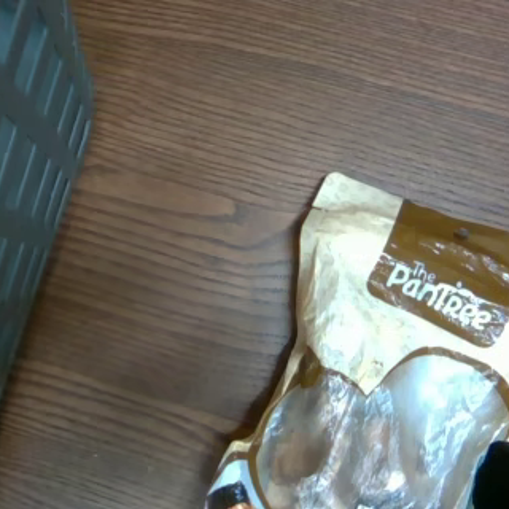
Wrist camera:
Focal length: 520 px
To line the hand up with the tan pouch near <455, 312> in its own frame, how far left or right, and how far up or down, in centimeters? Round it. Shift 14 cm to the right and 6 cm down.
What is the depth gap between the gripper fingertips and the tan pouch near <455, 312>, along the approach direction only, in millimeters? Roughly 171 mm ahead of the tips.
